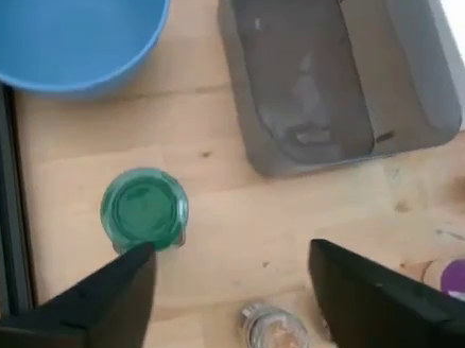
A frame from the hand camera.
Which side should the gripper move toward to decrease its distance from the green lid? Left.
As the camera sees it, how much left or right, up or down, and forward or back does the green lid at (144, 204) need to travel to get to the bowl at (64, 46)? Left 7.8 centimeters, up 12.0 centimeters, forward 9.5 centimeters.
